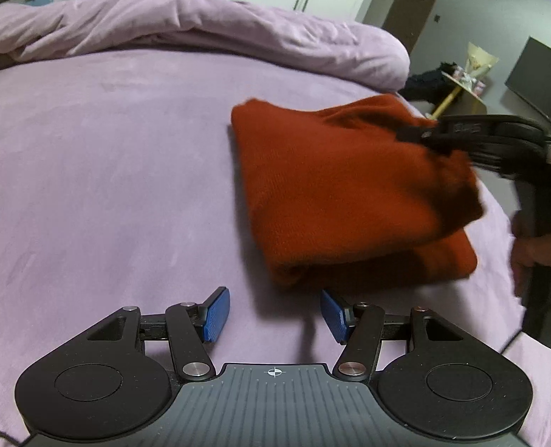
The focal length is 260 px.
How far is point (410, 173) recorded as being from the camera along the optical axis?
0.156m

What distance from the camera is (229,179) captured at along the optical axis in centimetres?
26.5

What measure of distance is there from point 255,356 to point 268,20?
75.1cm

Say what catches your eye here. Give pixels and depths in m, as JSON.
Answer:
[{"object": "bunched duvet", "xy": [202, 35], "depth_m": 0.560}, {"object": "lilac bed", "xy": [96, 172], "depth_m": 0.223}]

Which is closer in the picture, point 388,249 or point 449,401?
point 449,401

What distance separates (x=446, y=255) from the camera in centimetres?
24.7

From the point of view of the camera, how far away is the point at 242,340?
16.0 cm

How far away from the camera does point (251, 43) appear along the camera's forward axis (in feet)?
1.937

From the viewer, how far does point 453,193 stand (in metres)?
0.149

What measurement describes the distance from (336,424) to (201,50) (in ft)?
2.569

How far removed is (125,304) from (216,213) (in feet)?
0.366

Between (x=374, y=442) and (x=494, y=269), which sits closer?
(x=374, y=442)

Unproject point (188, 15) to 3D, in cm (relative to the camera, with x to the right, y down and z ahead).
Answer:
(-22.3, -54.6, 50.1)

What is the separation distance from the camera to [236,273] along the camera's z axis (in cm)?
19.5

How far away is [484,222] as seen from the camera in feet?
1.257

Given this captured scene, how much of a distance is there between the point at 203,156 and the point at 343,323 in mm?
238

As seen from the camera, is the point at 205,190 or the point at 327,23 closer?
the point at 205,190

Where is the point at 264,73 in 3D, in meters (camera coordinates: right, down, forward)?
(-0.024, -0.349, 0.543)
